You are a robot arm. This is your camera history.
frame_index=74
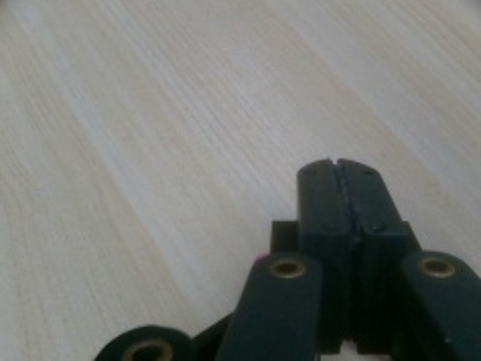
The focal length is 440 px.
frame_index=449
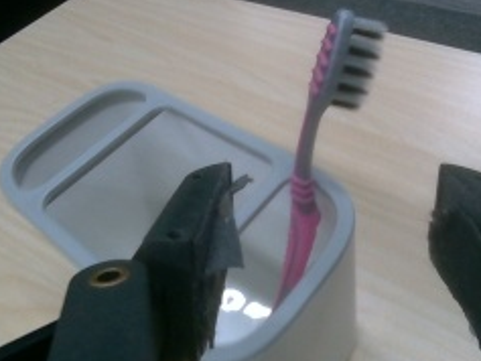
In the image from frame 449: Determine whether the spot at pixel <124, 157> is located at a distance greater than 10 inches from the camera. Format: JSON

{"answer": false}

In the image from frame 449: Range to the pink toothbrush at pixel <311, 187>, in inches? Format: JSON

{"answer_in": 6.0}

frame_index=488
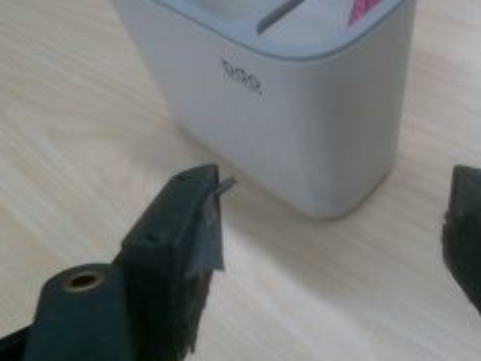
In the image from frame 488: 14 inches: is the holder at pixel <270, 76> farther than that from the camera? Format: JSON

{"answer": false}

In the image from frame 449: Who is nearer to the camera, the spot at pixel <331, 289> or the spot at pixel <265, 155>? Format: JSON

{"answer": "spot at pixel <331, 289>"}

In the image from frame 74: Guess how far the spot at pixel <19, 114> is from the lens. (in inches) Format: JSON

{"answer_in": 6.1}

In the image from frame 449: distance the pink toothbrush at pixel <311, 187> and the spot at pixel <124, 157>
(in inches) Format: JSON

{"answer_in": 3.7}

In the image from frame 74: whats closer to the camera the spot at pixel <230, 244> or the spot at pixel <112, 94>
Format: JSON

{"answer": "spot at pixel <230, 244>"}

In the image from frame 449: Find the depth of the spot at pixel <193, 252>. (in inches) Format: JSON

{"answer_in": 2.8}

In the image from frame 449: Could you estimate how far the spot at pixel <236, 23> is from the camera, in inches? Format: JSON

{"answer_in": 17.4}

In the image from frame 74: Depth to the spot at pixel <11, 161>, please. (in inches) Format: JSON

{"answer_in": 5.9}

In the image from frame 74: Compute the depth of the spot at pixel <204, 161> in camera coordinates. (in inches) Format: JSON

{"answer_in": 5.6}

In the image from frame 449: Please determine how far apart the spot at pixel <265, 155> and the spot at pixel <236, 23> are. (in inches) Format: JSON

{"answer_in": 12.1}

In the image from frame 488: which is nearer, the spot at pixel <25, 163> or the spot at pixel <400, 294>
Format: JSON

{"answer": "spot at pixel <400, 294>"}

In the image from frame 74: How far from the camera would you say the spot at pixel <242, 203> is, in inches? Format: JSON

{"answer_in": 5.4}

